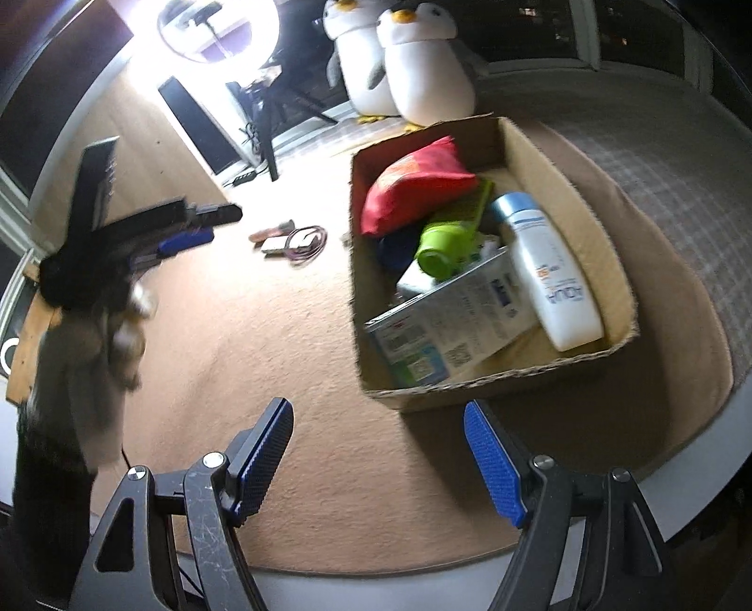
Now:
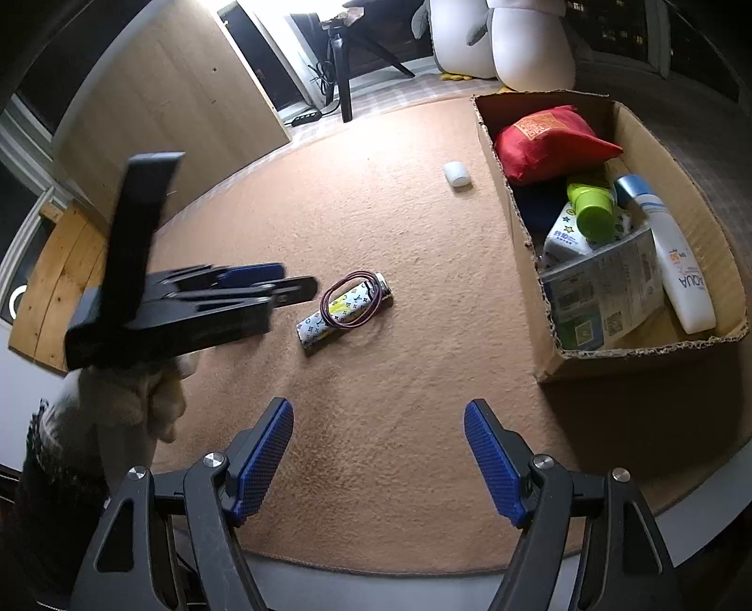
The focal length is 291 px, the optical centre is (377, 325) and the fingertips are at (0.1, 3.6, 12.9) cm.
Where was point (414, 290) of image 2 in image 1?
[304, 341]
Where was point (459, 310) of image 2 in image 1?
[336, 355]
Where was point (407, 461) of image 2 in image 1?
[301, 479]
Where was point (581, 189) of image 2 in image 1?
[427, 230]
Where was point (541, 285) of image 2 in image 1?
[368, 335]
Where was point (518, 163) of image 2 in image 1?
[374, 217]
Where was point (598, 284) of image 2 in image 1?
[429, 323]
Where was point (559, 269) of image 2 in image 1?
[383, 317]
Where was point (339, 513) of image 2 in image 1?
[261, 522]
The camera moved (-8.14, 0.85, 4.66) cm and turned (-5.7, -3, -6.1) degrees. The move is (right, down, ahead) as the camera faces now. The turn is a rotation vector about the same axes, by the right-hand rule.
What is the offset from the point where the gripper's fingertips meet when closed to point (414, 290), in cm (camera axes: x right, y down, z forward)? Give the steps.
Same point in image 1: (304, 341)
Lens distortion: small
Without the rotation = (304, 341) rotated by (5.7, 3, 6.1) degrees = (320, 305)
Disparity in x = 320 - 414 = -94 px
Pixels from centre = 320 - 377 = -57 px
Depth = (focal length · move right - pixels from centre · move ahead) / disparity = (291 · (-8.14) - (-57) · 4.66) / (-94) = (-2368.74 - (-265.62)) / (-94) = -2103.12 / (-94) = 22.4 cm
Right of the camera = (x - centre x) · depth / focal length = (414 - 377) · 22.4 / 291 = 2.8 cm
Down from the camera = (y - centre y) · depth / focal length = (290 - 325) · 22.4 / 291 = -2.7 cm
From the fingertips = (right, down, depth) - fingertips = (2.8, -2.7, 22.4) - (0.1, 3.6, 12.9) = (2.7, -6.3, 9.5) cm
Between the fingers? no
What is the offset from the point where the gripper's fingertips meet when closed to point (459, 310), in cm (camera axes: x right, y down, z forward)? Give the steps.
Same point in image 1: (336, 355)
Lens distortion: small
Without the rotation = (336, 355) rotated by (5.7, 3, 6.1) degrees = (350, 322)
Disparity in x = 350 - 459 = -109 px
Pixels from centre = 350 - 377 = -27 px
Depth = (focal length · move right - pixels from centre · move ahead) / disparity = (291 · (-8.14) - (-27) · 4.66) / (-109) = (-2368.74 - (-125.82)) / (-109) = -2242.92 / (-109) = 20.6 cm
Right of the camera ≈ 6.0 cm
Down from the camera ≈ -1.1 cm
From the fingertips = (right, down, depth) - fingertips = (6.0, -1.1, 20.6) - (0.1, 3.6, 12.9) = (5.9, -4.7, 7.7) cm
Between the fingers? no
